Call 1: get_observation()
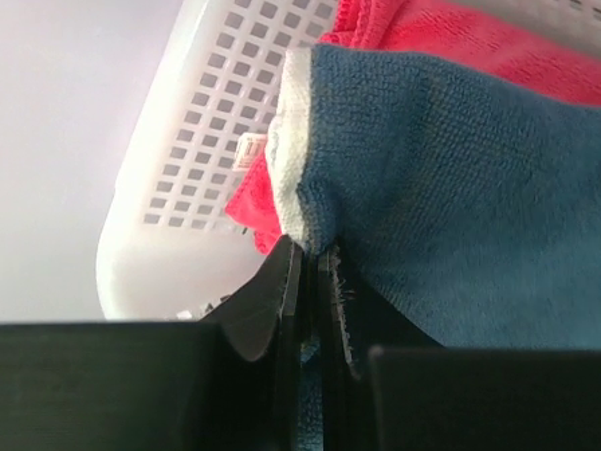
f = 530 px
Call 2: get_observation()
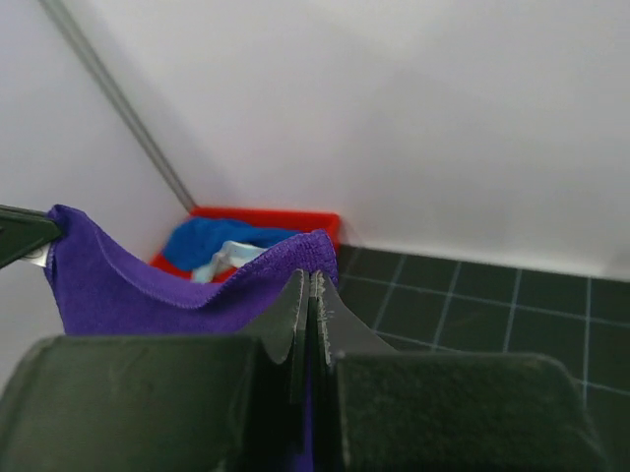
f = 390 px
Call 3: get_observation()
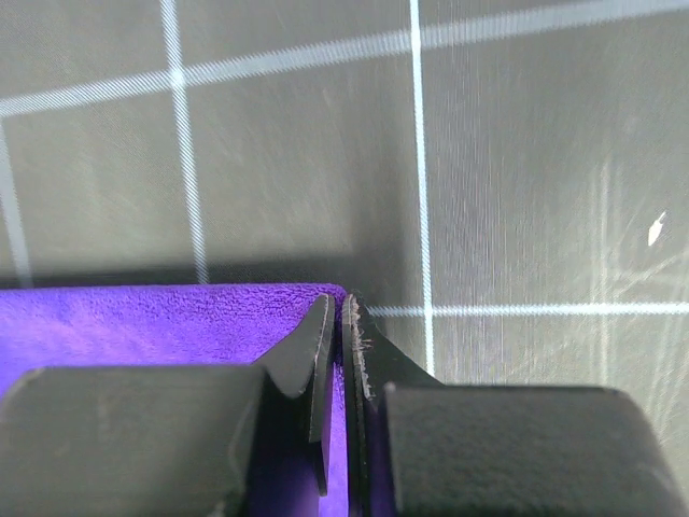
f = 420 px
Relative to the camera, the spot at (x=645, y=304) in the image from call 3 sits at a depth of 6 inches.
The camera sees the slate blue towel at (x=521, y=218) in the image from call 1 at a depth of 5 inches.
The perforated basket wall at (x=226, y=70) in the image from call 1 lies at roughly 10 inches from the camera.
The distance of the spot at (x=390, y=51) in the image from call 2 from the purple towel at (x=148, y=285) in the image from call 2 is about 19 inches.
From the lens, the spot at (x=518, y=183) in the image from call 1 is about 5 inches away.
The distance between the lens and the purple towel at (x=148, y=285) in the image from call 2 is 9 inches.
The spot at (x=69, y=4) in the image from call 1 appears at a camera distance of 9 inches.
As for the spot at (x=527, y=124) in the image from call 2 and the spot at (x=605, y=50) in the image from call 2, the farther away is the spot at (x=527, y=124) in the image from call 2.
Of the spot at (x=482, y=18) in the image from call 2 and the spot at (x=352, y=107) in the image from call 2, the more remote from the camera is the spot at (x=352, y=107) in the image from call 2.
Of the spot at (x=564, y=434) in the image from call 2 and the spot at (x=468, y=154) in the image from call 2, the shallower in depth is the spot at (x=564, y=434) in the image from call 2.
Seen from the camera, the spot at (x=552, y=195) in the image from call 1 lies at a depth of 5 inches.
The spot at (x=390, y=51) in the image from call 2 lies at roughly 21 inches from the camera.
